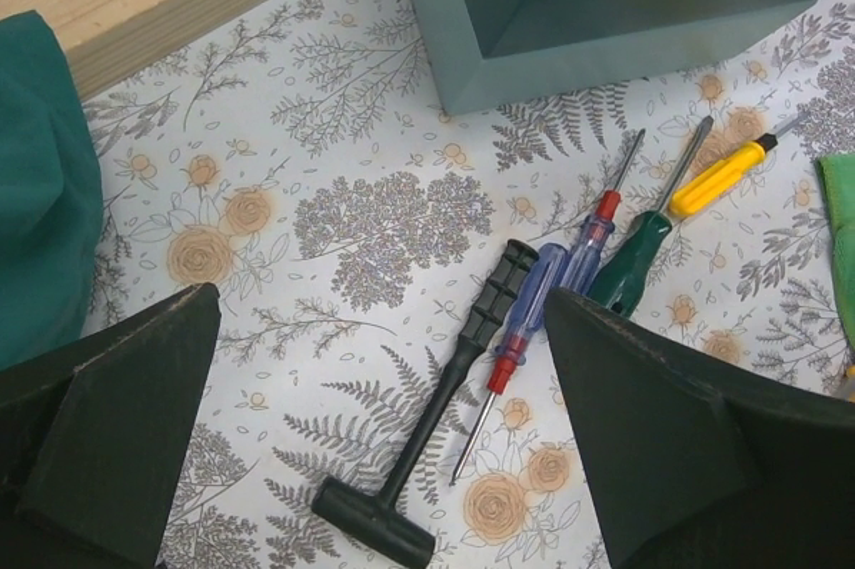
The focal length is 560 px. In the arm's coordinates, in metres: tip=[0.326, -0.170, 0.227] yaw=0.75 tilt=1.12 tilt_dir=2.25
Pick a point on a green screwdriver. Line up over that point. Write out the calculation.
Green screwdriver: at (618, 286)
Going straight down, the gripper lands at: (331, 337)
Gap right in the image ≈ 0.176 m
Gap up in the image ≈ 0.032 m
Image right, in the arm's axes = (cos(yaw), sin(yaw)) = (cos(0.75), sin(0.75)) = (0.732, 0.682)
Image up, in the arm's axes = (-sin(yaw), cos(yaw)) = (-0.682, 0.732)
Move = gap right × image right + gap up × image up = 0.176 × (0.732, 0.682) + 0.032 × (-0.682, 0.732) = (0.107, 0.143) m
Target = tip + move = (0.326, -0.170) + (0.107, 0.143) = (0.433, -0.027) m
Length of the move = √(0.107² + 0.143²) = 0.179 m
Lined up before moving (within 0.02 m)? 0.179 ≥ 0.02, so no
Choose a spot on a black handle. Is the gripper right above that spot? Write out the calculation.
Black handle: at (503, 283)
Going straight down, the gripper lands at: (331, 337)
Gap right in the image ≈ 0.106 m
Gap up in the image ≈ 0.035 m
Image right, in the arm's axes = (cos(yaw), sin(yaw)) = (cos(0.75), sin(0.75)) = (0.732, 0.682)
Image up, in the arm's axes = (-sin(yaw), cos(yaw)) = (-0.682, 0.732)
Move = gap right × image right + gap up × image up = 0.106 × (0.732, 0.682) + 0.035 × (-0.682, 0.732) = (0.054, 0.098) m
Target = tip + move = (0.326, -0.170) + (0.054, 0.098) = (0.380, -0.072) m
Length of the move = √(0.054² + 0.098²) = 0.112 m
Lined up (within 0.02 m)? 0.112 ≥ 0.02, so no
